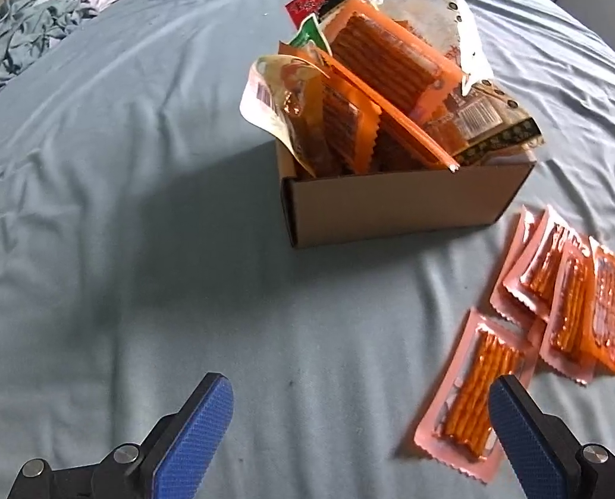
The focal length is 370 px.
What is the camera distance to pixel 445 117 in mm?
228

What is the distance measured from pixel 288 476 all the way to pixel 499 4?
2.818 feet

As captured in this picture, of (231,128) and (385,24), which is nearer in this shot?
(385,24)

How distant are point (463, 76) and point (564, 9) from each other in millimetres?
1516

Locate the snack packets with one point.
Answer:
(366, 73)

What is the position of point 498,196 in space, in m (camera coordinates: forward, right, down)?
(0.246, 0.141, -0.042)

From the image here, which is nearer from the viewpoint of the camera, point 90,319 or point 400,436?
point 400,436

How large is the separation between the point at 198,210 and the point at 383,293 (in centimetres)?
16.3

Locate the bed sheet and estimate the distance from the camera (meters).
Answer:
[99,240], 0.286 meters

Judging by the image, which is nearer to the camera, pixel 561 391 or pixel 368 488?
pixel 368 488

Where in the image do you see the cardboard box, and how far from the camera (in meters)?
[402,204], 0.240 meters

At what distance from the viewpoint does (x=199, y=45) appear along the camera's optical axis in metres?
0.462

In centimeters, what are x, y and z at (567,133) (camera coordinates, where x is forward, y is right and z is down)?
(34.4, 30.4, -14.9)

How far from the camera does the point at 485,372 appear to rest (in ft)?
0.713

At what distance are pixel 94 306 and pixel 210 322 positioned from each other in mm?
103

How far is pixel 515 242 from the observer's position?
0.879 ft

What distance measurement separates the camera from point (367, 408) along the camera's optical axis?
0.689ft

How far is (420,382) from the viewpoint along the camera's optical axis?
0.218 metres

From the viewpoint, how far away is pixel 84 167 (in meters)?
0.338

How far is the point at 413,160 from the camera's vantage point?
21.8 centimetres
